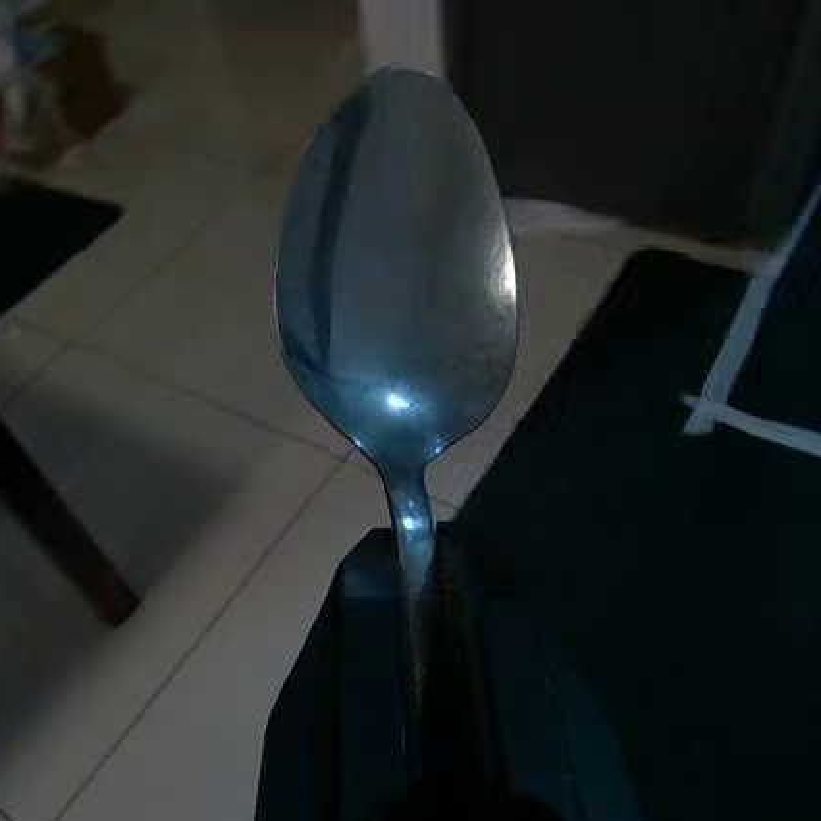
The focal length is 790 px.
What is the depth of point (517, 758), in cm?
6.6
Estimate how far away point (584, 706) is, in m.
0.071
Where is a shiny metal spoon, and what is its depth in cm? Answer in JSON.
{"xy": [396, 290], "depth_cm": 12.0}
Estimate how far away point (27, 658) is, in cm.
89.4
